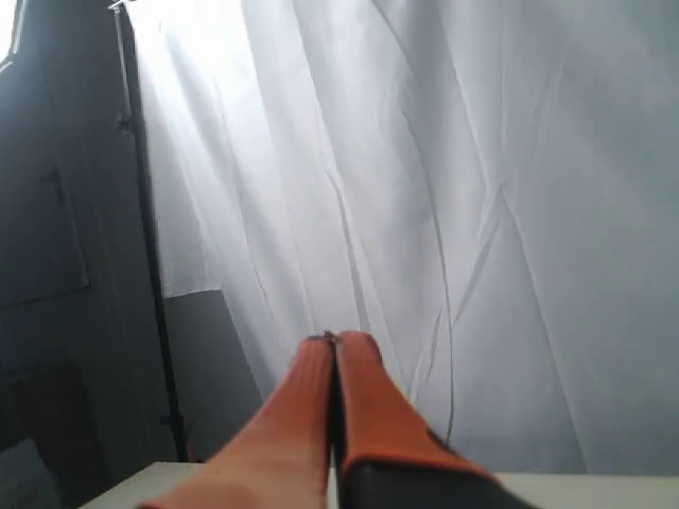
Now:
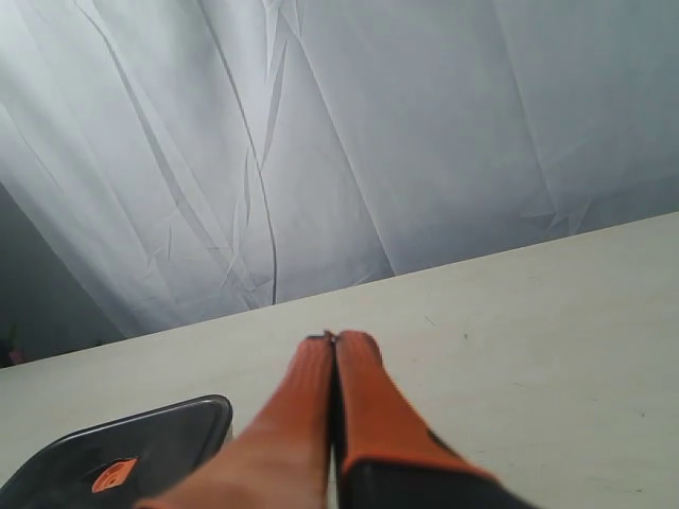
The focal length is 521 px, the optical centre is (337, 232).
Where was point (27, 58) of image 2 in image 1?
[272, 202]
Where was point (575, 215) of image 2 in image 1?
out of view
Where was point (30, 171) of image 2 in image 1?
[249, 290]
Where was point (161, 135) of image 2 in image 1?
[366, 279]
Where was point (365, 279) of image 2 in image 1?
[550, 467]
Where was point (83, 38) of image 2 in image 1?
[320, 192]
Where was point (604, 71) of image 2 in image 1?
out of view
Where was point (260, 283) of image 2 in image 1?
hidden
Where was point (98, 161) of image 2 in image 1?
[306, 292]
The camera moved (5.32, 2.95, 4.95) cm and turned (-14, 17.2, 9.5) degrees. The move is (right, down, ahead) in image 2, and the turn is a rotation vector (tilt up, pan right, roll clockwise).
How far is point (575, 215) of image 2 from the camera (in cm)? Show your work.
In image 1: out of view, so can't triangulate
Depth ≈ 73.8 cm
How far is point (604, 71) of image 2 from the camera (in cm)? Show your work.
In image 1: out of view, so can't triangulate
Depth ≈ 64.7 cm
